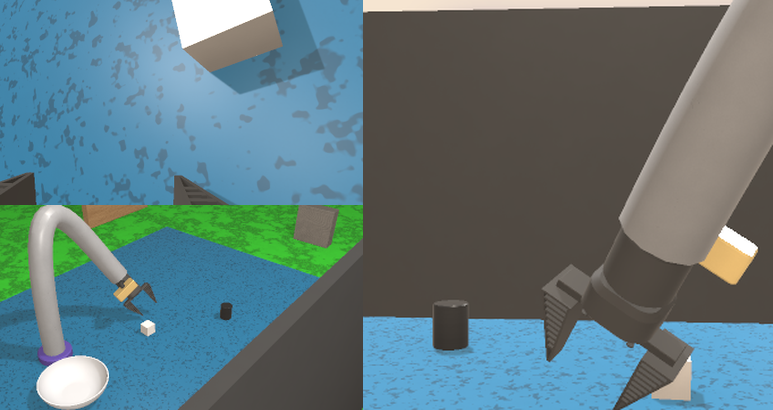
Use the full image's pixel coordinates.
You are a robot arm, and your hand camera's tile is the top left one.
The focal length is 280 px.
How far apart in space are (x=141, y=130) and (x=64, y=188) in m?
0.059

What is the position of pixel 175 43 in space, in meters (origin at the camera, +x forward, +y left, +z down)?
(0.134, 0.004, -0.028)

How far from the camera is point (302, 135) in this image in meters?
0.105

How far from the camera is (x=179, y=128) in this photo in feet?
0.409

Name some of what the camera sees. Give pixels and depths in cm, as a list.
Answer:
- block (224, 9): 9.4 cm

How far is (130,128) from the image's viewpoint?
13.5cm

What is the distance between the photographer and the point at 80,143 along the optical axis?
146mm

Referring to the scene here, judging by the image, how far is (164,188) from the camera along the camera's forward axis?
0.122m

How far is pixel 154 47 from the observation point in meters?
0.138

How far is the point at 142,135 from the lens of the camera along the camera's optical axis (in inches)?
5.18

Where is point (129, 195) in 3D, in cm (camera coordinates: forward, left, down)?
(12.8, 2.5, 4.4)

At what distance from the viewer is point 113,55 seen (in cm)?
14.9
